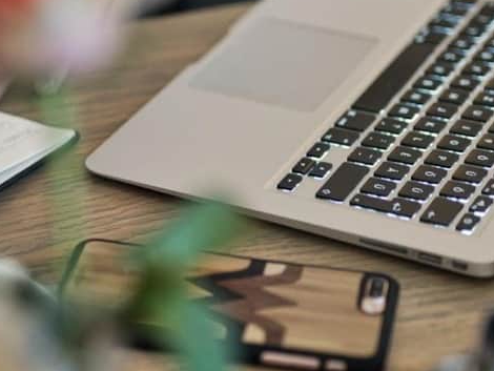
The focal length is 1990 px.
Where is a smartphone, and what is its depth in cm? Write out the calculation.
Position in the image: (263, 306)
Opposite edges: (68, 269), (391, 333)
Span in pixels = √((391 − 68)² + (333 − 269)²) = 329 px
Physical span ≈ 12.8 cm
Distance = focal length × physical span ÷ span in pixels = 1990 × 12.8 ÷ 329 = 77.4 cm
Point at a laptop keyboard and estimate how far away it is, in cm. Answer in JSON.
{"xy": [454, 112], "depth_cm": 89.5}
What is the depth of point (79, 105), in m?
0.96
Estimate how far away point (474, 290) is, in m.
0.80
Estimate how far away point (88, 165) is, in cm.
88.5
